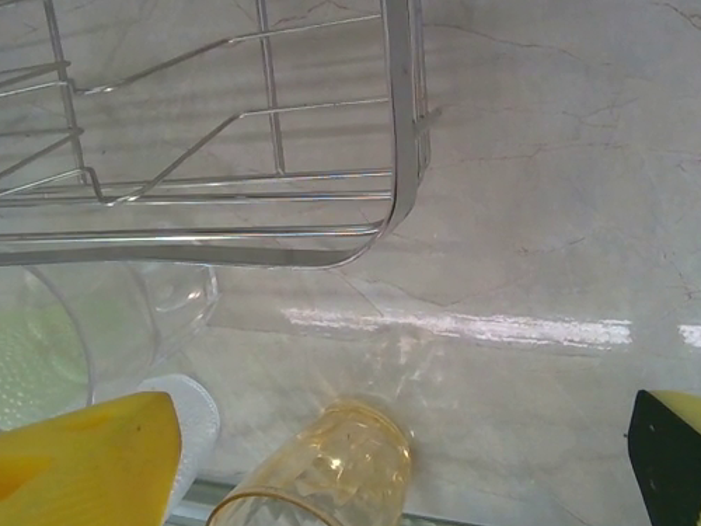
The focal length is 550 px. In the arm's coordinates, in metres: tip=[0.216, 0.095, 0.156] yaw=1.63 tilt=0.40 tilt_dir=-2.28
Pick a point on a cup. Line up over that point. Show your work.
Cup: pixel (332, 487)
Spot straight below the gripper: (505, 233)
Gap right in the image ≈ -0.057 m
Gap up in the image ≈ -0.091 m
Image right, in the arm's axes = (cos(yaw), sin(yaw)) = (cos(1.63), sin(1.63)) = (-0.059, 0.998)
Image up, in the arm's axes = (-sin(yaw), cos(yaw)) = (-0.998, -0.059)
Move = gap right × image right + gap up × image up = -0.057 × (-0.059, 0.998) + (-0.091) × (-0.998, -0.059) = (0.094, -0.052) m
Goal = tip + move = (0.216, 0.095) + (0.094, -0.052) = (0.310, 0.043) m
Distance to move = √(0.094² + (-0.052)²) = 0.107 m
Lined up already (within 0.02 m)? 0.107 ≥ 0.02, so no
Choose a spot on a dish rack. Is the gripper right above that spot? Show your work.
Dish rack: pixel (42, 195)
Spot straight below the gripper: (505, 233)
Gap right in the image ≈ -0.260 m
Gap up in the image ≈ 0.008 m
Image right, in the arm's axes = (cos(yaw), sin(yaw)) = (cos(1.63), sin(1.63)) = (-0.059, 0.998)
Image up, in the arm's axes = (-sin(yaw), cos(yaw)) = (-0.998, -0.059)
Move = gap right × image right + gap up × image up = -0.260 × (-0.059, 0.998) + 0.008 × (-0.998, -0.059) = (0.007, -0.260) m
Goal = tip + move = (0.216, 0.095) + (0.007, -0.260) = (0.223, -0.165) m
Distance to move = √(0.007² + (-0.260)²) = 0.260 m
Lined up (within 0.02 m)? 0.260 ≥ 0.02, so no
